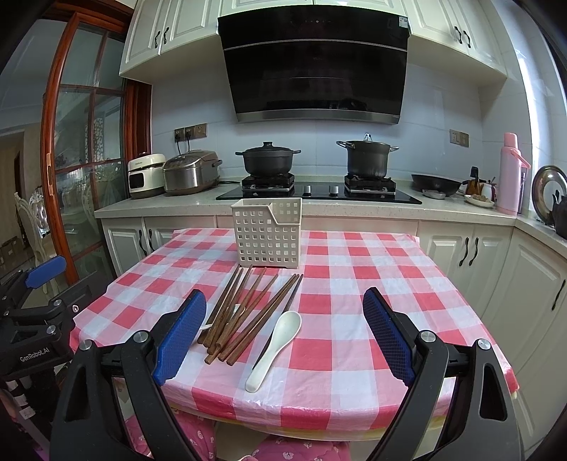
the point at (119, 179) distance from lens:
1.30 m
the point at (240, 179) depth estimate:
1.28 m
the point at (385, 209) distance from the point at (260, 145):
0.86 m
